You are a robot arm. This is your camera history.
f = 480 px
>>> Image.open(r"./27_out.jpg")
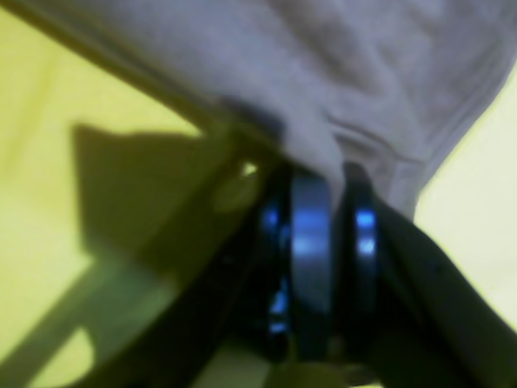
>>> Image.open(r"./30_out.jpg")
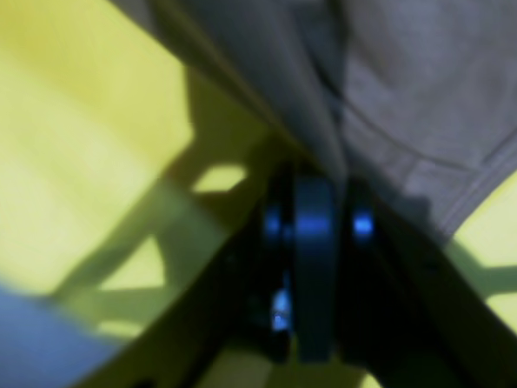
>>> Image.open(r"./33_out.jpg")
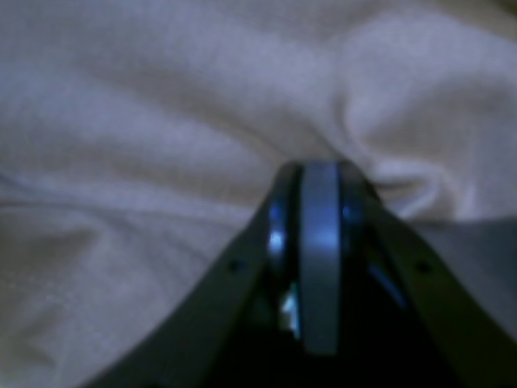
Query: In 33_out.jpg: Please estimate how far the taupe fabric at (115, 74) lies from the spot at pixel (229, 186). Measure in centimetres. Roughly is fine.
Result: 4 cm
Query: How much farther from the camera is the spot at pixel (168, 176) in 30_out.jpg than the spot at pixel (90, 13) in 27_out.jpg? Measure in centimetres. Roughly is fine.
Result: 3 cm
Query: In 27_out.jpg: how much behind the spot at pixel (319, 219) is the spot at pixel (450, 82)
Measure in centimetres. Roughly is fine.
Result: 4 cm
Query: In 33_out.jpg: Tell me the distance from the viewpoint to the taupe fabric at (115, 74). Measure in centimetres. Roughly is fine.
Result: 11 cm
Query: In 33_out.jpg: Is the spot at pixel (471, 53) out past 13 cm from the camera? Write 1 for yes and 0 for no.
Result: 0
